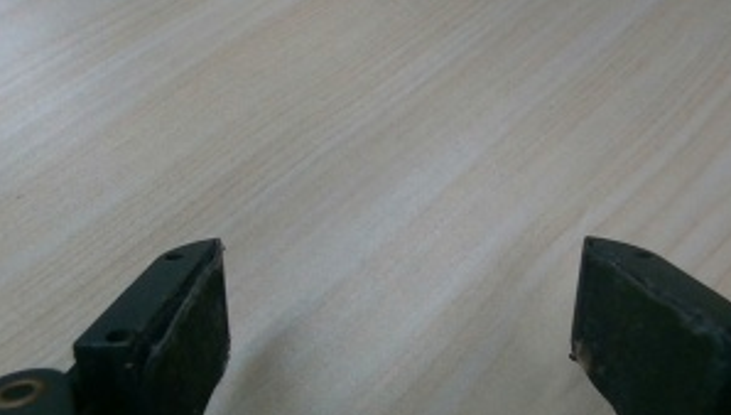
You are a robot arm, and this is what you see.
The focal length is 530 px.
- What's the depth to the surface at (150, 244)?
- 130 millimetres
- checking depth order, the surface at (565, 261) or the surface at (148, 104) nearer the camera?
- the surface at (565, 261)
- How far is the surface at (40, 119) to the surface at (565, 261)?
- 146 millimetres
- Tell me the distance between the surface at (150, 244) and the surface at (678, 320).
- 112 millimetres
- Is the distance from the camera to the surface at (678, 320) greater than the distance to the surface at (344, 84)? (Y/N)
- N
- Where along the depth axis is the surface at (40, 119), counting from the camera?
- 150 millimetres
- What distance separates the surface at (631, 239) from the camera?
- 130 millimetres
